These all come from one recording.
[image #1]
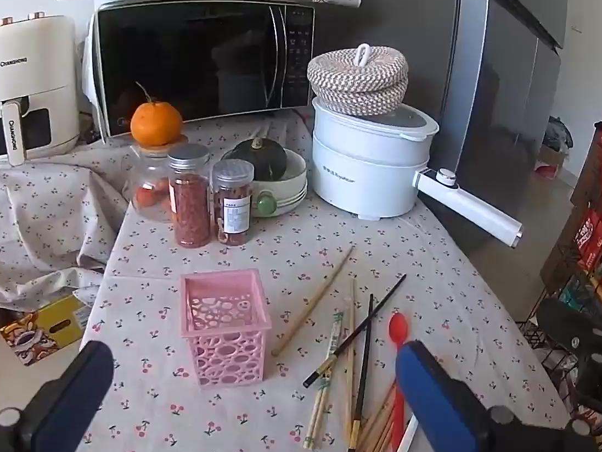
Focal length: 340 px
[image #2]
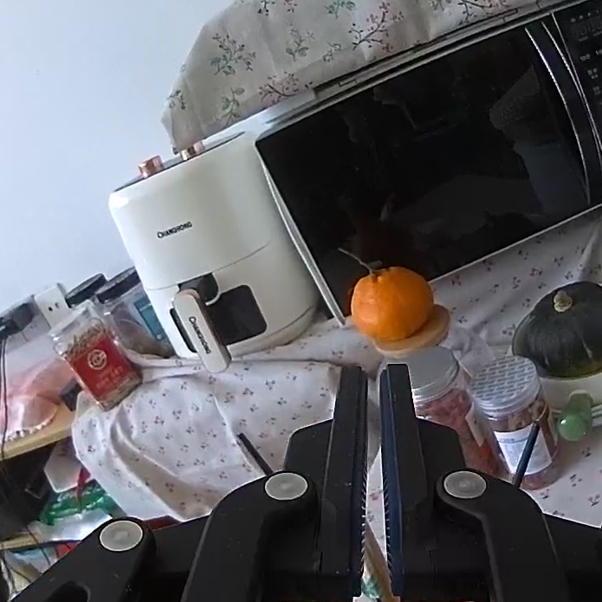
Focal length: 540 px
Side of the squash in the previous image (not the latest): left.
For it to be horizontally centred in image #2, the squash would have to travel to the left.
